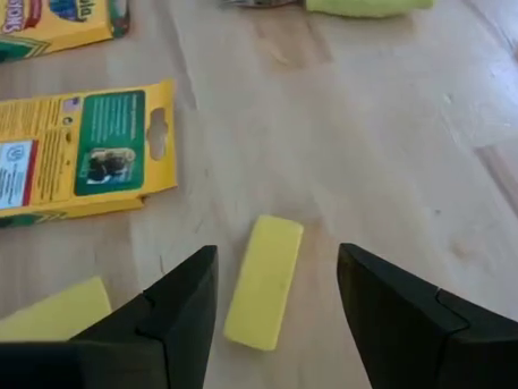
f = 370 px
1. Exercise: find the lateral displacement from the fingertips to the yellow block located at (51, 321). Use centimeters.
About 9.0 centimeters left.
2. where's the yellow eraser located at (253, 327) from the tool tip, lateral vertical and depth
Use centimeters.
Move the gripper 0.9 centimeters left, 4.7 centimeters down and 2.9 centimeters forward.
3. Please estimate how far the yellow block located at (51, 321) lies ahead of the gripper tips along its pointing axis. Use centimeters.
Still 2.5 centimeters.
